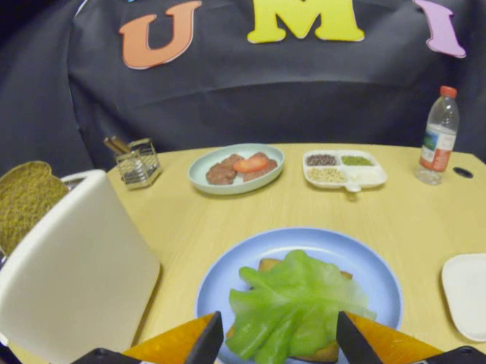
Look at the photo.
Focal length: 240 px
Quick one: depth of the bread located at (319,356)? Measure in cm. From the viewpoint of this photo, the bread located at (319,356) is 11.8 centimeters away.
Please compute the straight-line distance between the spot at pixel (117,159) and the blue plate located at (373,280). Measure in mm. The 3D distance between the spot at pixel (117,159) and the blue plate located at (373,280) comes to 523 millimeters.
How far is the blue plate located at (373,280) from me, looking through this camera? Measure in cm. The range from the camera to the blue plate located at (373,280) is 18.5 centimeters.
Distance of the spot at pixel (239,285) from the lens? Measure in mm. In this image, the depth of the spot at pixel (239,285) is roughly 223 millimeters.
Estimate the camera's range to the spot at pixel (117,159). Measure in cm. The spot at pixel (117,159) is at a depth of 46.1 centimeters.
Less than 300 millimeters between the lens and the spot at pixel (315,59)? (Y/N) N
